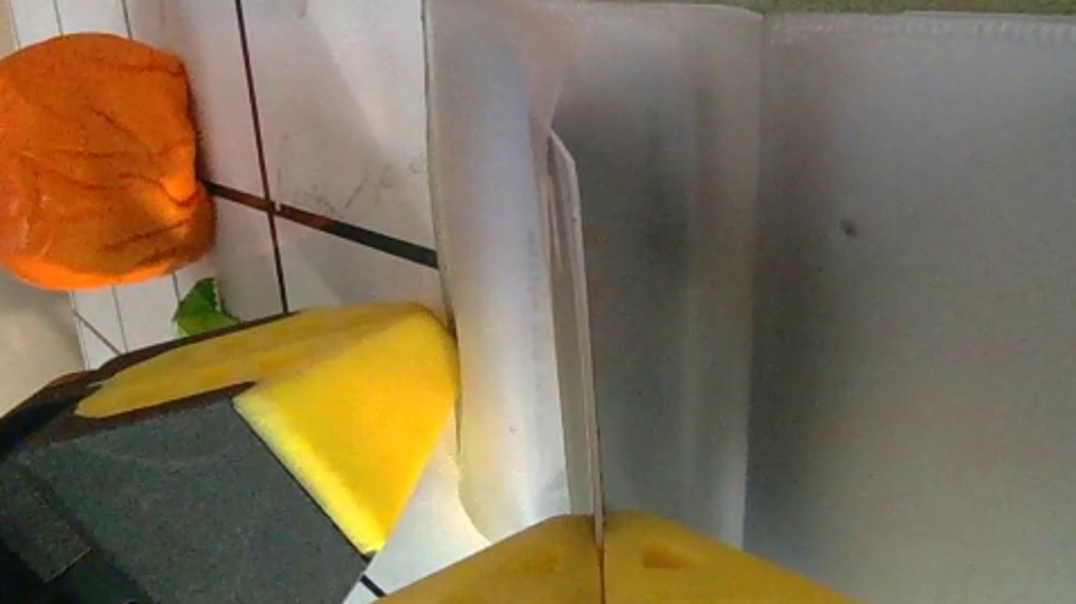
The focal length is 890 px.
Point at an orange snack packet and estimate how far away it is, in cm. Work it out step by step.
Position in the image: (84, 133)
Endpoints: (69, 37), (110, 283)
Size in pixels = √((110 − 69)² + (283 − 37)²) = 249 px
Physical size ≈ 6.9 cm
Distance from the camera = focal length × physical size / size in pixels = 890 × 6.9 / 249 = 24.7 cm
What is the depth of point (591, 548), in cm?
8.1
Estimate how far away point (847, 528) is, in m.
0.103
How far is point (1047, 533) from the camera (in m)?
0.086
